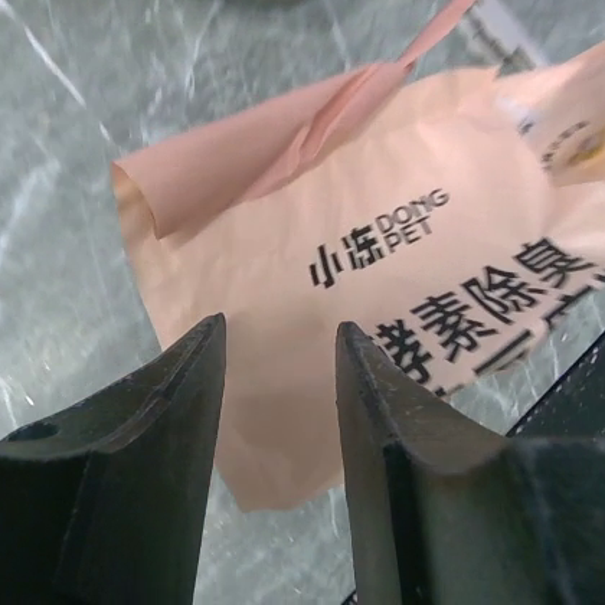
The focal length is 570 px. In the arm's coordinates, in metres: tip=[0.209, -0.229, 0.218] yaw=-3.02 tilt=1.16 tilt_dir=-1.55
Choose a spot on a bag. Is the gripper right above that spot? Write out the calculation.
Bag: pixel (444, 209)
Going straight down, the gripper lands at: (216, 375)
Error right in the image ≈ 0.066 m
Error up in the image ≈ 0.051 m
Image right, in the arm's axes = (cos(yaw), sin(yaw)) = (cos(-3.02), sin(-3.02)) = (-0.993, -0.121)
Image up, in the arm's axes = (-sin(yaw), cos(yaw)) = (0.121, -0.993)
Move = error right × image right + error up × image up = 0.066 × (-0.993, -0.121) + 0.051 × (0.121, -0.993) = (-0.059, -0.059) m
Target = tip + move = (0.209, -0.229) + (-0.059, -0.059) = (0.150, -0.288) m
Length of the move = √((-0.059)² + (-0.059)²) = 0.083 m
Lined up (within 0.02 m)? 0.083 ≥ 0.02, so no
